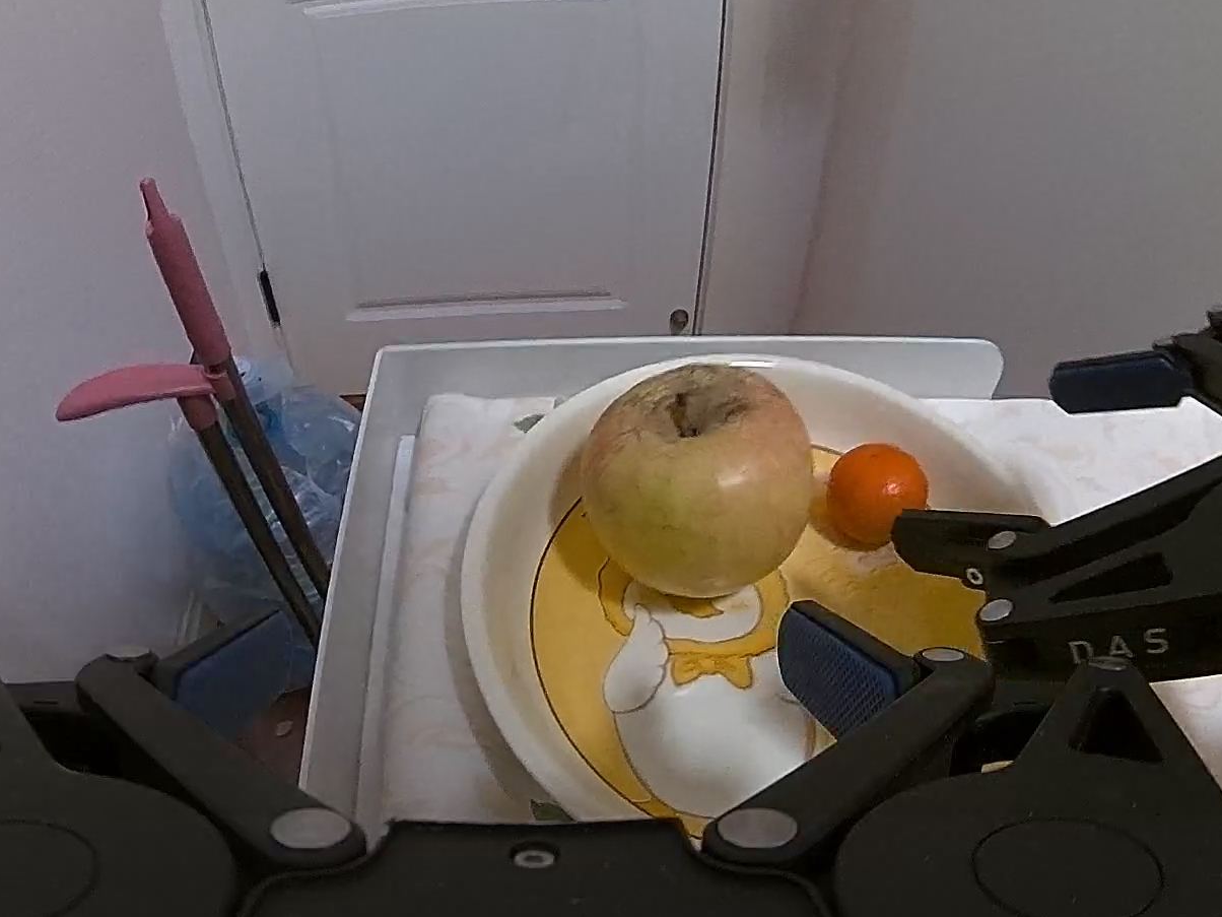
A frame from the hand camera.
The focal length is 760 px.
[request] Which way should the gripper drift, left or right, to steer clear of the tray at pixel (x=341, y=599)? Answer in JSON.
[reply] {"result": "right"}
[request] Should the operator aim the camera further right or left to push the orange at pixel (x=876, y=493) out of the frame sooner? Answer in JSON.
[reply] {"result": "left"}
[request] If the tray at pixel (x=341, y=599) were pushed directly toward the centre of the photo, which way would it move in the image, right or left? Answer in JSON.
[reply] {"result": "right"}
[request] Would lifting the orange at pixel (x=876, y=493) straight up in the picture leave it on the right side of the image? Answer in JSON.
[reply] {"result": "yes"}
